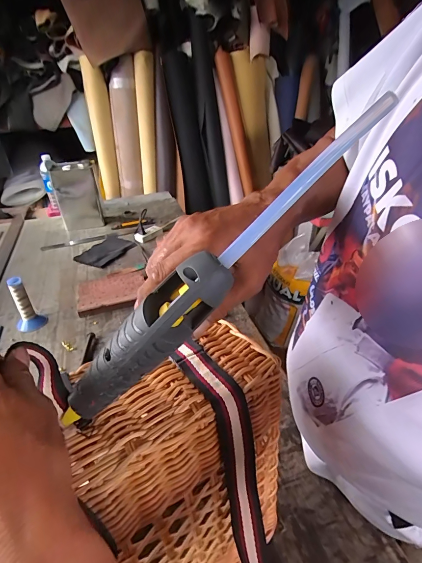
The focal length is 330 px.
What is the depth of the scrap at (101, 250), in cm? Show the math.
Edges: (73, 260), (136, 245)
Physical span ≈ 22.5 cm
Span in the image = √((136 − 73)² + (260 − 245)²) = 65 px
Depth = focal length × physical span / span in the image = 330 × 22.5 / 65 = 114.2 cm
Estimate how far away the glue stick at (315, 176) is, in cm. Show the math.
Edges: (221, 264), (394, 94)
Physical span ≈ 15.1 cm
Span in the image = √((394 − 221)² + (264 − 94)²) = 243 px
Depth = focal length × physical span / span in the image = 330 × 15.1 / 243 = 20.5 cm
